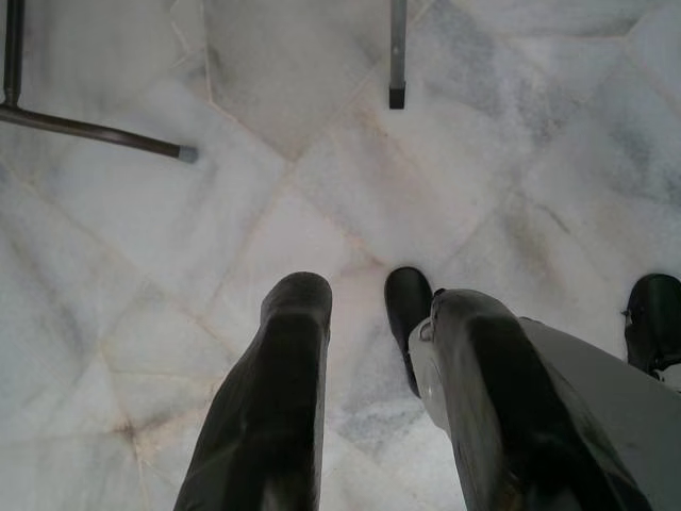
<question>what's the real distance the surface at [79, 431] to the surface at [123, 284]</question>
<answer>261 mm</answer>
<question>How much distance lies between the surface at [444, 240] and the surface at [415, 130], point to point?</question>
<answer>169 mm</answer>
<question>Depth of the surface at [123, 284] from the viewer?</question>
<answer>708 mm</answer>
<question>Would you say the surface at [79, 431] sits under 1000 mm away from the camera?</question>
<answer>yes</answer>
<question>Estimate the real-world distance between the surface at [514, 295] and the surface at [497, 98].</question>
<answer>291 mm</answer>
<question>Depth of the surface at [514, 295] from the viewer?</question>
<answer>636 mm</answer>
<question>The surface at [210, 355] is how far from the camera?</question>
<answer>692 mm</answer>
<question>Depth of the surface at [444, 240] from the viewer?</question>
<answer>644 mm</answer>
